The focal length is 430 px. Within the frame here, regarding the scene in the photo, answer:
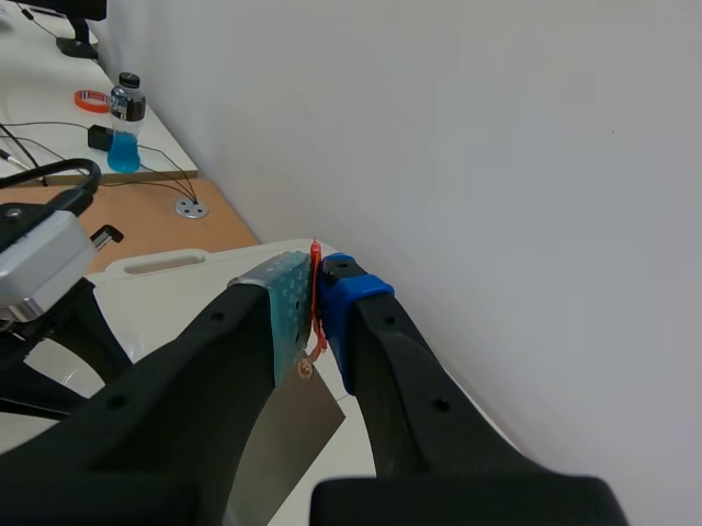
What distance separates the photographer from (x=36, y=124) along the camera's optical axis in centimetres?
101.6

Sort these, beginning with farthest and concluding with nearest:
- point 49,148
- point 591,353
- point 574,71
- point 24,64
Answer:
1. point 24,64
2. point 49,148
3. point 591,353
4. point 574,71

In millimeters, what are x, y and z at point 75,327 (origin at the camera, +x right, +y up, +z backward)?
(-169, -40, -255)

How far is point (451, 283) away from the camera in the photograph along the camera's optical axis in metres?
0.67

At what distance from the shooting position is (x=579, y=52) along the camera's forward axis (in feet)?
1.58

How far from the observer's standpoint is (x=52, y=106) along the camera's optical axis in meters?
1.09

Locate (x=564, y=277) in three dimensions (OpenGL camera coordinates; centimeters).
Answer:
(26.5, -2.2, -54.8)

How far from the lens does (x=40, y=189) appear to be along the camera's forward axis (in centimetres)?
87.9

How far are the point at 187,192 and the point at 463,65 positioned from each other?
0.75 m

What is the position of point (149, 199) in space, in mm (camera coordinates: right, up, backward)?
(-478, 140, -984)

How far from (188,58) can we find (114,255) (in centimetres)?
56.4

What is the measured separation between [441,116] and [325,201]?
11.64 inches

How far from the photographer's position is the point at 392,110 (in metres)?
0.68

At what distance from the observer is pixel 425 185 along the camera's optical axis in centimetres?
66.8

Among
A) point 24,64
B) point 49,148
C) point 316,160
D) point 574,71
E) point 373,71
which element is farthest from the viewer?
point 24,64

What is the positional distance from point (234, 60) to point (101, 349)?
845 mm

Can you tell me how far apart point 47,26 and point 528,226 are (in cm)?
168.2

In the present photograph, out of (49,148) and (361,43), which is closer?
(361,43)

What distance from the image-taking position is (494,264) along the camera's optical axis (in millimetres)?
614

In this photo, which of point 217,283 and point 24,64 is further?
point 24,64

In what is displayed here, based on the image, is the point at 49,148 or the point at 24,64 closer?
the point at 49,148

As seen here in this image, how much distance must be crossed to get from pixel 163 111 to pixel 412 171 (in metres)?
0.90

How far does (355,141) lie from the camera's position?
748mm
